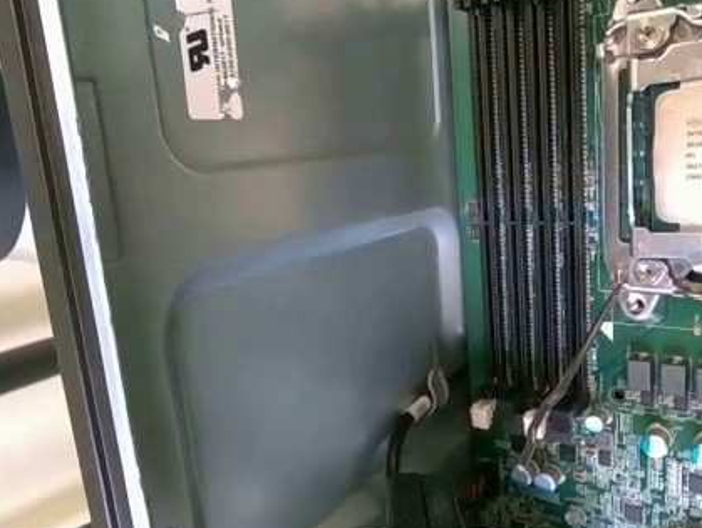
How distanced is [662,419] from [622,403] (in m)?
0.014

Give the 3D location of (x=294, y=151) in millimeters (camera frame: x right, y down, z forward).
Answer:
(-15, -30, 179)

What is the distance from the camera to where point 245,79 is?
0.164 m

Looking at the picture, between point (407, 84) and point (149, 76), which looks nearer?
point (149, 76)

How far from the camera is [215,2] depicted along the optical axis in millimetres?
156

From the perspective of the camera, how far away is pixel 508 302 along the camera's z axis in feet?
0.784

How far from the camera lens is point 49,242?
0.414 ft

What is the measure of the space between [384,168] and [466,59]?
5.3 cm

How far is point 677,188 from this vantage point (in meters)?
0.190

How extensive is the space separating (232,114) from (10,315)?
1.074 meters

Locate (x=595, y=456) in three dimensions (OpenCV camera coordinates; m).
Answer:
(0.088, 0.069, 0.231)

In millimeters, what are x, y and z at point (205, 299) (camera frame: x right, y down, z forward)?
(-34, 8, 157)

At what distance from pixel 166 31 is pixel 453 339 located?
0.157 m

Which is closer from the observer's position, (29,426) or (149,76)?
(149,76)

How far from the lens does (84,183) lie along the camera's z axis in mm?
119

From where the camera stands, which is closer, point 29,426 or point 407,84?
point 407,84

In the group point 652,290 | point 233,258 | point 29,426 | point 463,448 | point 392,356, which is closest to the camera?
point 233,258

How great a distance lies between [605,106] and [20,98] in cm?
16.2

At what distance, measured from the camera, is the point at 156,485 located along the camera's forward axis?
0.480ft

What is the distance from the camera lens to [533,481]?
244 millimetres

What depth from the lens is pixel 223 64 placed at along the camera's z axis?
0.518 ft

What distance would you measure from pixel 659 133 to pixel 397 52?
0.084m

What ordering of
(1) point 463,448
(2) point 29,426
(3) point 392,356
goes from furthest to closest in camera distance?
(2) point 29,426, (1) point 463,448, (3) point 392,356
